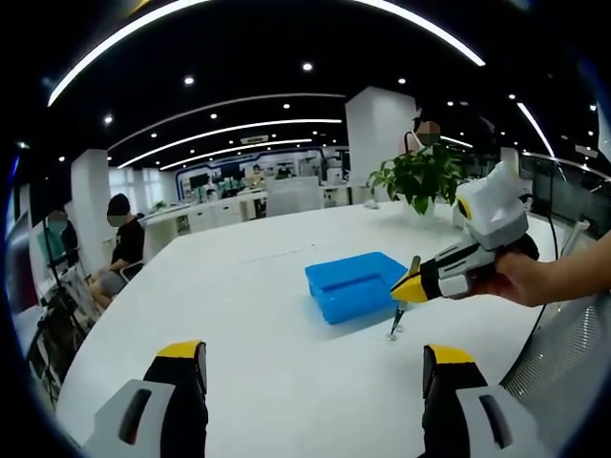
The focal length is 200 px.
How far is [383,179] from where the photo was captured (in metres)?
0.762

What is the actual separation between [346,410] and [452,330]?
206 mm

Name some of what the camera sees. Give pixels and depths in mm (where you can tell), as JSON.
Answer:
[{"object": "potted plant", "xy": [419, 176], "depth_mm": 627}, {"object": "white counter", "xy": [286, 323], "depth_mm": 321}, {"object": "seated person", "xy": [123, 244]}, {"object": "dark ceiling", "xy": [286, 44]}]

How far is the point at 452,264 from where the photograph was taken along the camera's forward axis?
0.599 ft

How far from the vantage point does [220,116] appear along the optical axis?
3.099 m

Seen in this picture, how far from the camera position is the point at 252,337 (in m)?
0.293

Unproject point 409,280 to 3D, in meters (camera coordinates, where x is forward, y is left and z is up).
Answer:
(0.222, -0.112, -0.040)

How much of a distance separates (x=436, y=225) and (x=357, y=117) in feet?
9.781

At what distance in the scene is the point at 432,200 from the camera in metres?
0.675

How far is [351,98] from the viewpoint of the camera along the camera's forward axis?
2.896 meters

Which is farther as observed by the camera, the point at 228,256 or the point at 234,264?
the point at 228,256

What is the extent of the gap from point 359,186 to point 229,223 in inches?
78.95

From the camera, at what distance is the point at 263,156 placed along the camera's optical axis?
4462 mm

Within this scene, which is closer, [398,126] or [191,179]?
[398,126]

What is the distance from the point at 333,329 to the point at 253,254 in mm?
414

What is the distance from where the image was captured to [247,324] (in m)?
0.321

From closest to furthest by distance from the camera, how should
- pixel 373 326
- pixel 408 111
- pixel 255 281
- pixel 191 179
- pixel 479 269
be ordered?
pixel 479 269 → pixel 373 326 → pixel 255 281 → pixel 408 111 → pixel 191 179

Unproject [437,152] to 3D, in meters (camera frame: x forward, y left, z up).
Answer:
(0.608, -0.466, 0.362)
